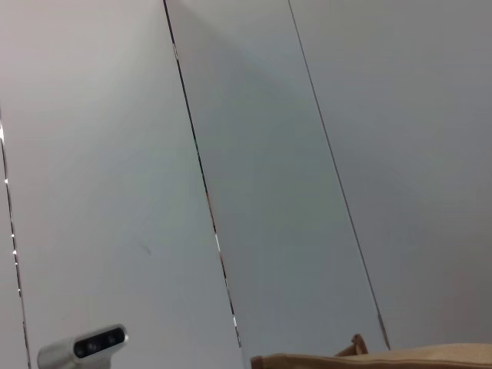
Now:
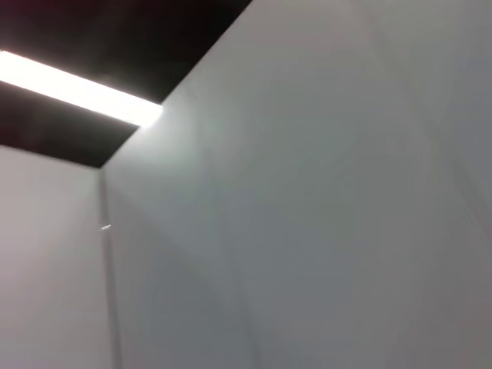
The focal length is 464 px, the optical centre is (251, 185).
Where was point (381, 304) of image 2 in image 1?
[476, 83]
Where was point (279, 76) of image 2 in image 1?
out of view
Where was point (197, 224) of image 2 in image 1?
[271, 27]
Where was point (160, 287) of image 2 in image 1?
[239, 96]
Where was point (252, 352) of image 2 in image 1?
[336, 146]
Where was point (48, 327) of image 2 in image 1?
[144, 141]
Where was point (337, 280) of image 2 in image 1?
[427, 65]
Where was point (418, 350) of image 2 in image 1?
out of view
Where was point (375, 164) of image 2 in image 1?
out of view
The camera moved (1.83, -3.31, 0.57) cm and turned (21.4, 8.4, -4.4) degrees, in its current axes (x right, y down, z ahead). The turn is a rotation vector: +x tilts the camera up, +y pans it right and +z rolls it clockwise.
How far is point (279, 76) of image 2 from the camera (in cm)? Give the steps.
Match in image 1: out of view, so can't triangulate
Estimated depth ≈ 75.3 cm
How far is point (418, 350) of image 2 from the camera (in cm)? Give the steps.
Match in image 1: out of view, so can't triangulate
Estimated depth ≈ 50.0 cm
